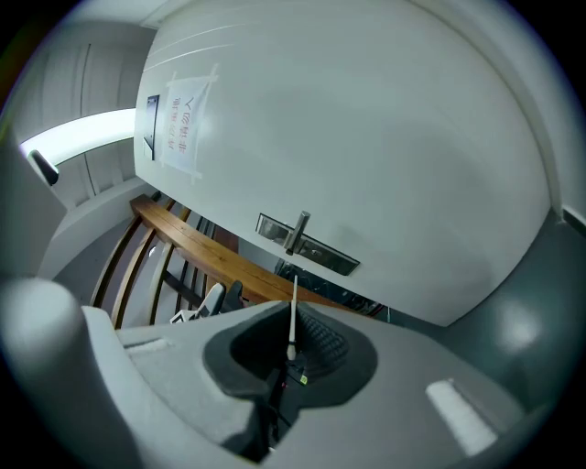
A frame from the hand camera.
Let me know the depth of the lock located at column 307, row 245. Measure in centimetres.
It's 39.0 cm away.
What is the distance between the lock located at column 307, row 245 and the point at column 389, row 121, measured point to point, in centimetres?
Close to 35.5 cm.
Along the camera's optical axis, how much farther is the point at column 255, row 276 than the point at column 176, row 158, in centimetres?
30.4 cm, approximately.
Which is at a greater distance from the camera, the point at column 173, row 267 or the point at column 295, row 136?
My answer is the point at column 173, row 267.
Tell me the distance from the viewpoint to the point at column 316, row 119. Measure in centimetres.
Depth: 23.5 cm.
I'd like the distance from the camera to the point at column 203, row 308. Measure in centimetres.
I'd estimate 22.6 cm.
